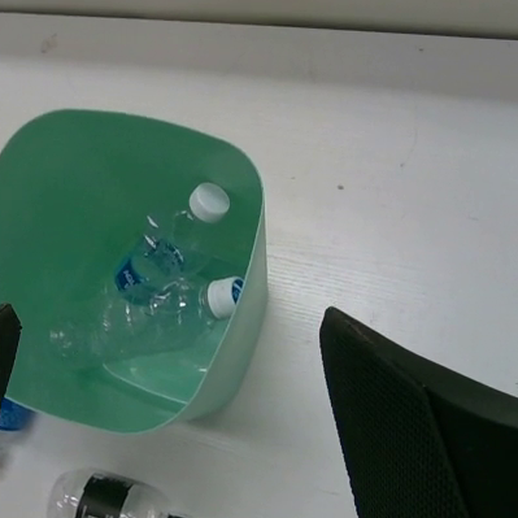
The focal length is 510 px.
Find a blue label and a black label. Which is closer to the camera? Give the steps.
Blue label: at (13, 417), depth ≈ 55.4 cm
Black label: at (105, 492), depth ≈ 48.9 cm
Compare the depths: 48.9 < 55.4
Closer to the camera: black label
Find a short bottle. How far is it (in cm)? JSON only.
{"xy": [120, 514], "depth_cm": 47.6}
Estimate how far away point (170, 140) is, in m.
0.369
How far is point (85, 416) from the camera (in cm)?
33.9
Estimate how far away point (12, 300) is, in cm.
41.8
